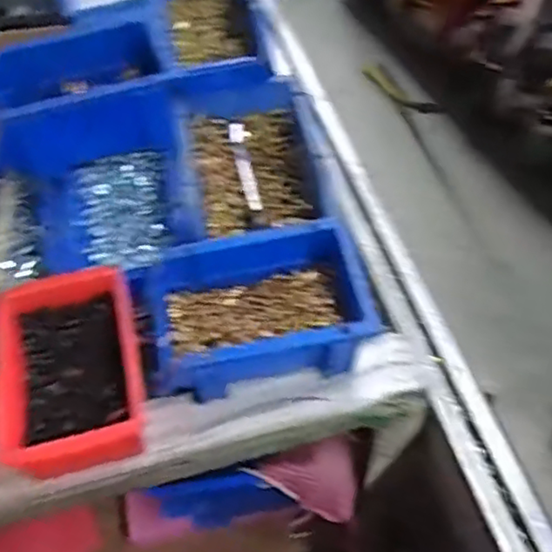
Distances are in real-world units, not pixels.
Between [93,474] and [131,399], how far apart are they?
0.212ft

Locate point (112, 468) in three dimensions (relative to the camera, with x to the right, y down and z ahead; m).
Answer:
(-0.116, 0.137, 0.453)

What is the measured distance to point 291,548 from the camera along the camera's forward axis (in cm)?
78.1

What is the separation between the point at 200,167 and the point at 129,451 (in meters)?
0.260

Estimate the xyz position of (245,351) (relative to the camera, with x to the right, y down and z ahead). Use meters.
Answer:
(-0.021, 0.052, 0.445)

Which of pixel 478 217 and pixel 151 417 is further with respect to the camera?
pixel 478 217

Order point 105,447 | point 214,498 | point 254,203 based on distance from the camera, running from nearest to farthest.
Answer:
1. point 105,447
2. point 254,203
3. point 214,498

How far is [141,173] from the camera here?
57.7 cm

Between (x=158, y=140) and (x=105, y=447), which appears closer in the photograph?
(x=105, y=447)

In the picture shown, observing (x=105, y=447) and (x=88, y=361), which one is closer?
(x=105, y=447)

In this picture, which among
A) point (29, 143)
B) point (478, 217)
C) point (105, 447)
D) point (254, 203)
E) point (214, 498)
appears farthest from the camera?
point (214, 498)

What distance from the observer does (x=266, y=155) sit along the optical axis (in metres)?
0.601

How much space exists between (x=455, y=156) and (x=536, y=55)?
0.435 feet

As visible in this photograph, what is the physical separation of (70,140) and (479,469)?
0.411 m

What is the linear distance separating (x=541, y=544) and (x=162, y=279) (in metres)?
0.330

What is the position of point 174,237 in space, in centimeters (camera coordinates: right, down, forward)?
(-8.4, -3.2, 52.4)

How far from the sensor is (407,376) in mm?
488

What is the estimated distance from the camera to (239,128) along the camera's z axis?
60.4 centimetres

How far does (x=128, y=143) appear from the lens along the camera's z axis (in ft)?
1.835

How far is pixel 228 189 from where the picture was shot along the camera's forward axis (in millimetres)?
570

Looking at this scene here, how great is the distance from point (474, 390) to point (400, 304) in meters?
0.098

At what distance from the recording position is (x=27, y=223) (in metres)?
0.568

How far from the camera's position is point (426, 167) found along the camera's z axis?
2.232 feet
